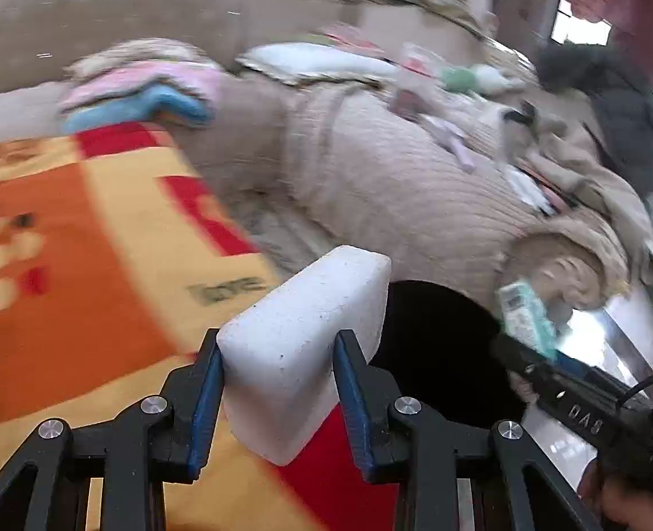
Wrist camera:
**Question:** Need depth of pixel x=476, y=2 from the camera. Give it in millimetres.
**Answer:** 1383 mm, roughly.

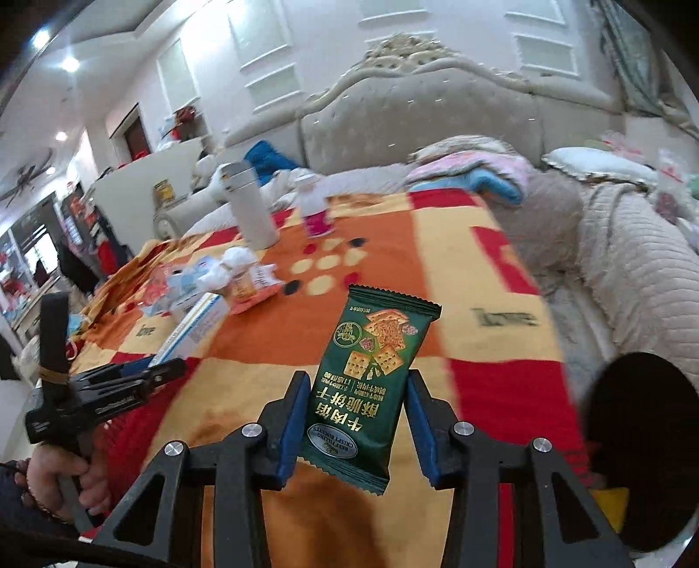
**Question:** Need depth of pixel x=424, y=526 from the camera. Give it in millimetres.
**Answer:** 106 mm, roughly.

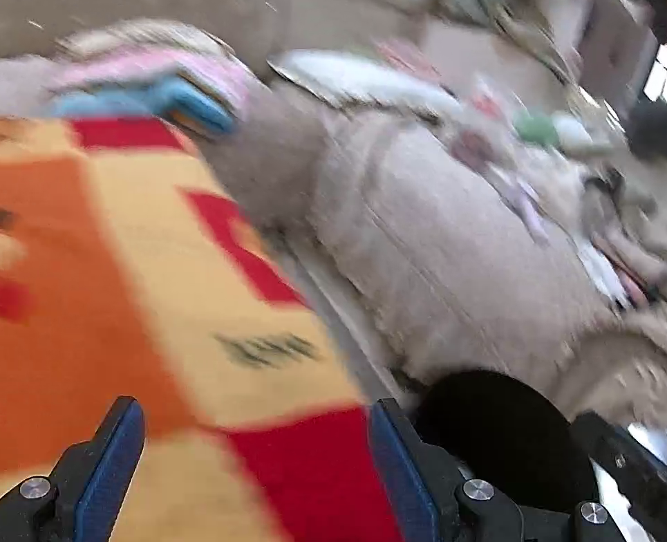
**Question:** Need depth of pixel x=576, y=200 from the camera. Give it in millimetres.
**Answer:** 1009 mm, roughly.

